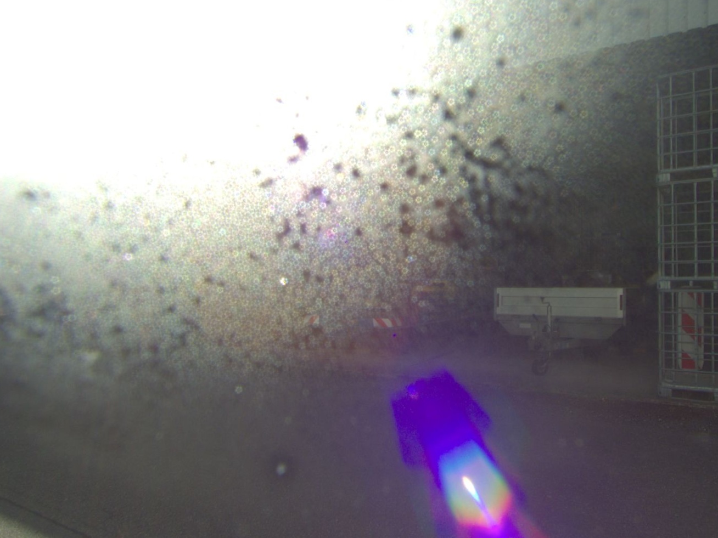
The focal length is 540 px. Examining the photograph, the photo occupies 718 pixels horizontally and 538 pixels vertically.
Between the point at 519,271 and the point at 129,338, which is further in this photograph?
the point at 519,271

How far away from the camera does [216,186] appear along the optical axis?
21132 millimetres

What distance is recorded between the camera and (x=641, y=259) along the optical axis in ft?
61.6

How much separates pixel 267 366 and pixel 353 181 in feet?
38.9

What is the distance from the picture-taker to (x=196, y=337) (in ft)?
36.4

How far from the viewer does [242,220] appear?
28.2m

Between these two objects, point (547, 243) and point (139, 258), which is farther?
point (139, 258)

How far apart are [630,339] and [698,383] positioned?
101 inches

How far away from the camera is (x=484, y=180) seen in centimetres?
1842

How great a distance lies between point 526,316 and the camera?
324 inches

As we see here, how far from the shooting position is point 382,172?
17817 mm

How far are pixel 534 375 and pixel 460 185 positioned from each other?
41.1 feet

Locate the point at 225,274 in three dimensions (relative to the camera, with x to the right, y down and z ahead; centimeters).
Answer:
(-286, 11, 1157)

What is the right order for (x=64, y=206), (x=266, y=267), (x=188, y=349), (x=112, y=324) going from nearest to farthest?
(x=188, y=349) → (x=266, y=267) → (x=112, y=324) → (x=64, y=206)

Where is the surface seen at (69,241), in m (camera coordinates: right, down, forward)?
(-10.64, -0.97, 19.93)

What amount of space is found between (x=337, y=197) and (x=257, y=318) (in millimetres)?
10674

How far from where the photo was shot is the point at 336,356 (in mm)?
9257

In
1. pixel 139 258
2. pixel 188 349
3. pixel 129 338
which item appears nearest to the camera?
pixel 188 349

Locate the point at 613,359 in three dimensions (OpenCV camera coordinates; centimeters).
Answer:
(413, 142, 870)

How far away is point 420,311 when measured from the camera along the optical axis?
32.8 feet

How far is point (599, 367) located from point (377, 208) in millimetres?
14935

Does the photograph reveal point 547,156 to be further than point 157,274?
No

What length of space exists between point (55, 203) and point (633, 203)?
25.5 metres
